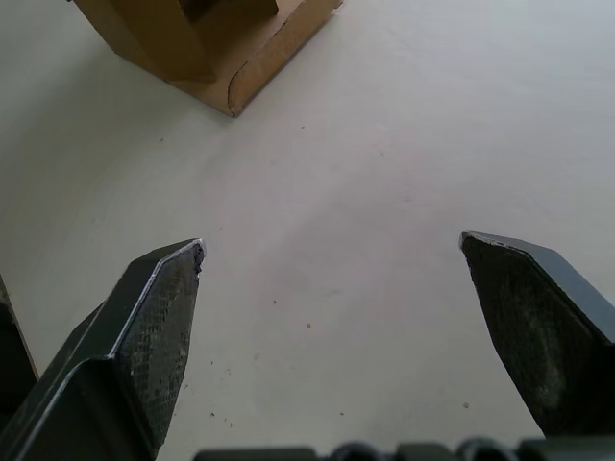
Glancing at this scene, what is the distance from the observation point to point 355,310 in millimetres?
131

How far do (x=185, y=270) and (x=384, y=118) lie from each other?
0.387 ft

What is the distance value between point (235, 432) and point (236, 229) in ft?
0.26

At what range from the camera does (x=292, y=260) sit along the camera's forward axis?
14.8cm

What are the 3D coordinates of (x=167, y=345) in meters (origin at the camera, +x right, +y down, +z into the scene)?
(-0.029, 0.022, 0.074)

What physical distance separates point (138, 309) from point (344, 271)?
0.09m

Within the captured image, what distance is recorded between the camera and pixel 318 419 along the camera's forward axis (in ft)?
0.39

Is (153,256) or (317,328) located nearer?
(153,256)

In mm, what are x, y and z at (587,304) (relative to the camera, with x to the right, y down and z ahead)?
(47, 12, 63)

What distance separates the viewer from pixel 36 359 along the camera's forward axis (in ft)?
0.51

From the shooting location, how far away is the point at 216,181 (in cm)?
17.6

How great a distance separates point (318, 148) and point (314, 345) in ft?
0.29

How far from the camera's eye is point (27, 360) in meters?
0.15

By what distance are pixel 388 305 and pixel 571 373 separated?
2.60 inches

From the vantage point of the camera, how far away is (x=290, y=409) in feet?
0.40

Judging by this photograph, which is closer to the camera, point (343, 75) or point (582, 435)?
point (582, 435)

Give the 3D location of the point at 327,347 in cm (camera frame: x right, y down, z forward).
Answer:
(0.5, 3.9, 12.8)

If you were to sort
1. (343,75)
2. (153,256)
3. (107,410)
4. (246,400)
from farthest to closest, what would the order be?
(343,75) > (246,400) > (153,256) > (107,410)

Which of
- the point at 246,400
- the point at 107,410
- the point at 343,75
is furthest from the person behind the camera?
the point at 343,75

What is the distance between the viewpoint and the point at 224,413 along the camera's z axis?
127 millimetres

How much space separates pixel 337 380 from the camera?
12.1 cm

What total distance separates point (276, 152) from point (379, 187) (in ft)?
0.18

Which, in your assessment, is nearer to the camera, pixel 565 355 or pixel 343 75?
pixel 565 355
